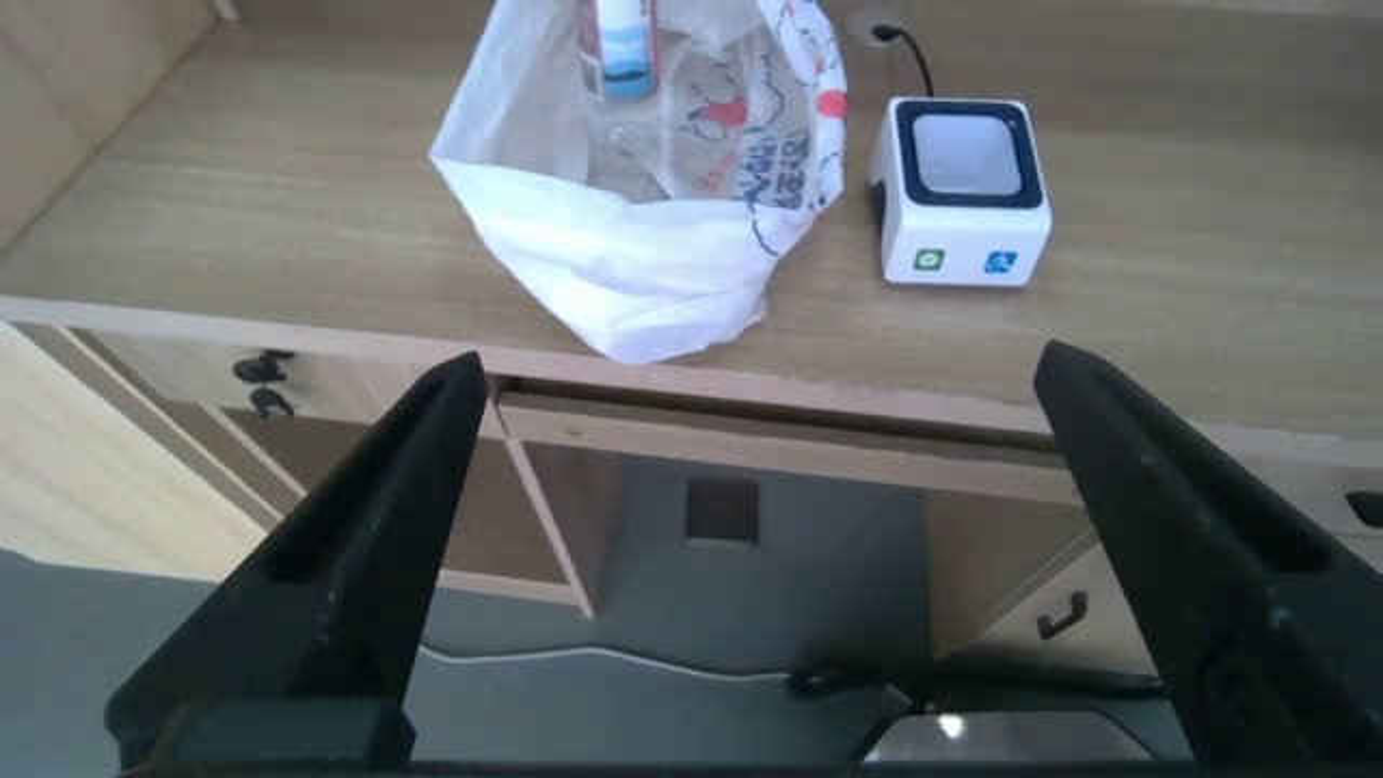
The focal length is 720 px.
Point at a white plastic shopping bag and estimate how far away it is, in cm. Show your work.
Position in the image: (651, 238)
Endpoints: (446, 182), (841, 182)
Size in the image = 841 - 446 = 395 px
True size: about 23.3 cm
Depth = focal length * true size / size in the image = 720 * 23.3 / 395 = 42.5 cm
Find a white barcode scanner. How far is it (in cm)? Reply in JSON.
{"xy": [964, 193], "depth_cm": 43.6}
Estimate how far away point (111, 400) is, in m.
0.583
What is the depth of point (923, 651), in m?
1.037
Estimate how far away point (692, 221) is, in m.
0.398
